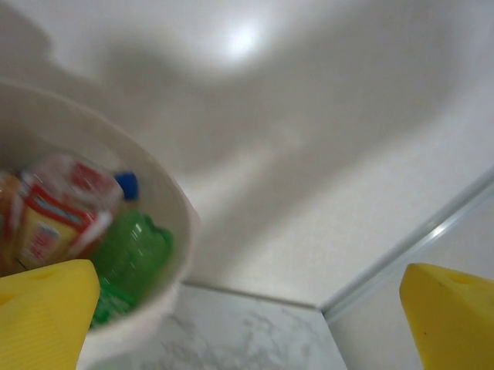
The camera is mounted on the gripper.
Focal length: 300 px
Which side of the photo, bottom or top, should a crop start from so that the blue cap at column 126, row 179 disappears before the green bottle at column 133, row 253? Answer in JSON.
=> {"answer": "top"}
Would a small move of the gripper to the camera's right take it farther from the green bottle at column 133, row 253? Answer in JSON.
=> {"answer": "yes"}
